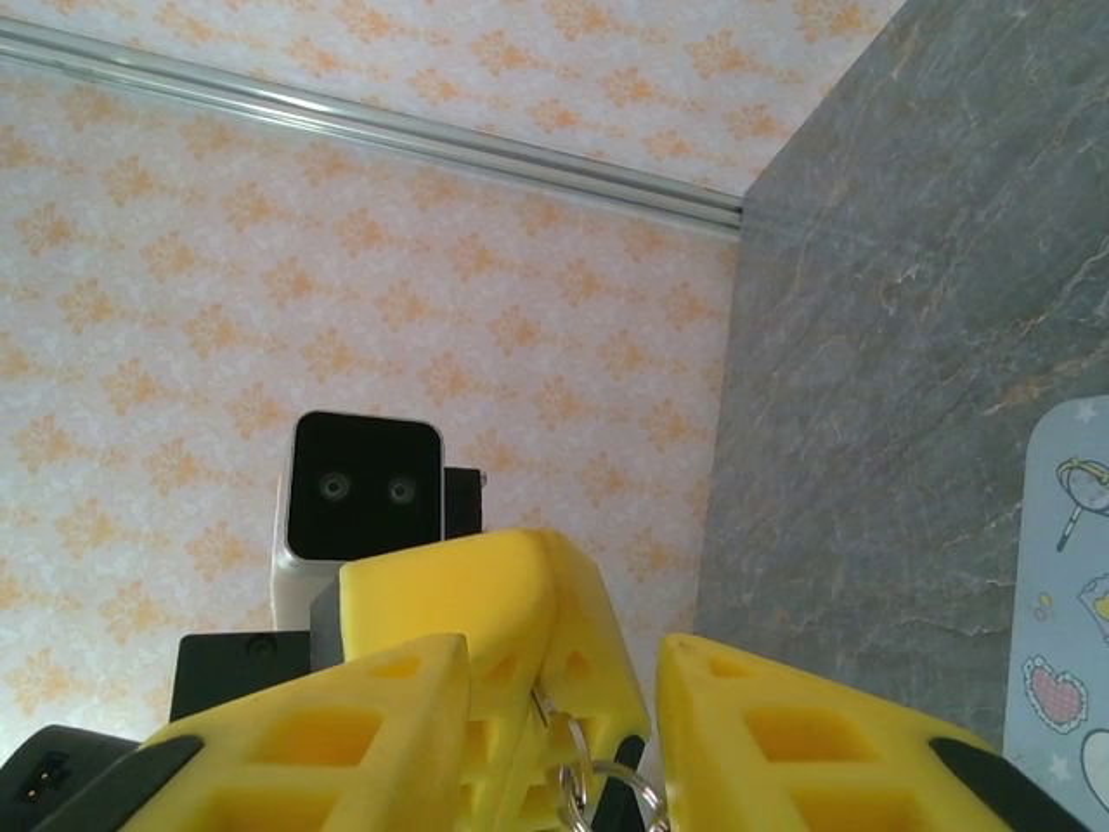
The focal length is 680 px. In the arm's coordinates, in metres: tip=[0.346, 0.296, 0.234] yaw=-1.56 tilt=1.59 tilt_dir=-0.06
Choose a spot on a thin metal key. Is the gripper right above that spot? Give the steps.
Thin metal key: at (541, 702)
Spot straight below the gripper: (564, 665)
Gap right in the image: about -0.010 m
Gap up in the image: about 0.003 m
Image right, in the arm's axes = (cos(yaw), sin(yaw)) = (cos(-1.56), sin(-1.56)) = (0.011, -1.000)
Image up, in the arm's axes = (-sin(yaw), cos(yaw)) = (1.000, 0.011)
Move = gap right * image right + gap up * image up = -0.010 * (0.011, -1.000) + 0.003 * (1.000, 0.011) = (0.003, 0.010) m
Goal = tip + move = (0.346, 0.296) + (0.003, 0.010) = (0.349, 0.306) m
Length of the move = sqrt(0.003^2 + 0.010^2) = 0.010 m
Lined up (within 0.02 m)? 0.010 < 0.02, so yes
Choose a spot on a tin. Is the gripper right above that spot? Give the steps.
Tin: at (1066, 694)
Spot straight below the gripper: (564, 665)
Gap right in the image: about -0.031 m (as if seen from straight overhead; perspective puts the point's pixel right of the landing spot)
Gap up in the image: about 0.059 m (as if seen from straight overhead; perspective puts the point's pixel below the landing spot)
Image right, in the arm's axes = (cos(yaw), sin(yaw)) = (cos(-1.56), sin(-1.56)) = (0.011, -1.000)
Image up, in the arm's axes = (-sin(yaw), cos(yaw)) = (1.000, 0.011)
Move = gap right * image right + gap up * image up = -0.031 * (0.011, -1.000) + 0.059 * (1.000, 0.011) = (0.059, 0.032) m
Goal = tip + move = (0.346, 0.296) + (0.059, 0.032) = (0.405, 0.328) m
Length of the move = sqrt(0.059^2 + 0.032^2) = 0.067 m
Lined up (within 0.02 m)? 0.067 >= 0.02, so no
